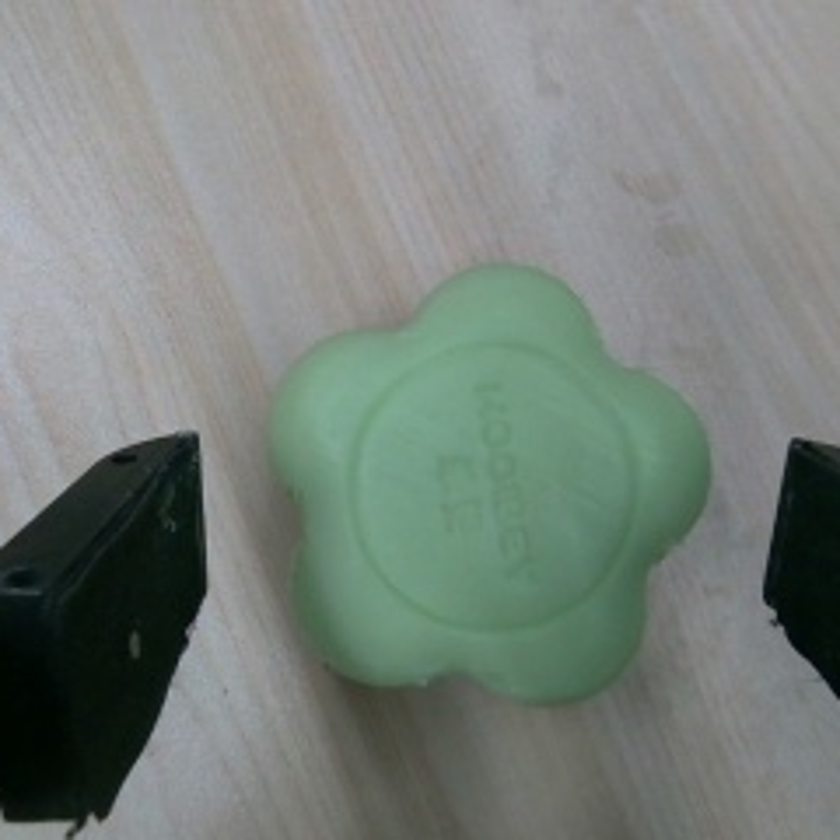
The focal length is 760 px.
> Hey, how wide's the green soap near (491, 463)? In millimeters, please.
59 millimeters
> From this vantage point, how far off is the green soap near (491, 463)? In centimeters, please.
10.2 centimeters
